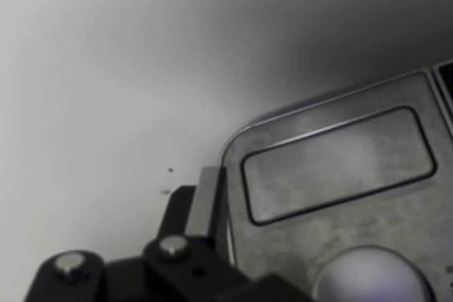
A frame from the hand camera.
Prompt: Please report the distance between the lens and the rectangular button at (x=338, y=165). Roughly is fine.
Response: 0.18 m

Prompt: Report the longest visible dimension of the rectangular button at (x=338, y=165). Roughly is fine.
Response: 0.06 m

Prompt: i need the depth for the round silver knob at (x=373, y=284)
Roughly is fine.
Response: 0.15 m

